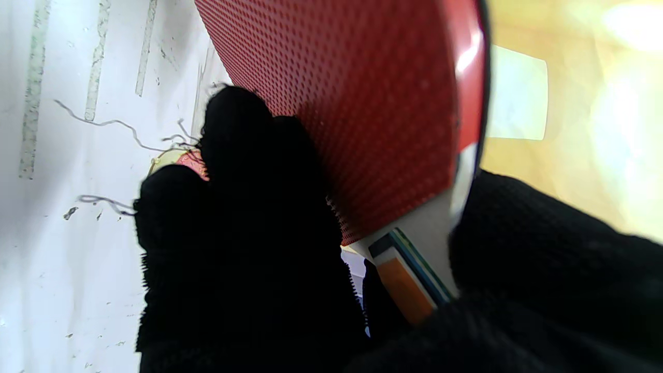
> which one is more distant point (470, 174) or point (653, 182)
Point (653, 182) sits farther back.
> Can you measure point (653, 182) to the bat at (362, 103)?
They're about 743 mm apart.
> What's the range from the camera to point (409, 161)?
About 69 mm from the camera.
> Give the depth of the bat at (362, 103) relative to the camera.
It's 72 mm away.
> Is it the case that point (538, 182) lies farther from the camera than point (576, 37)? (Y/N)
N
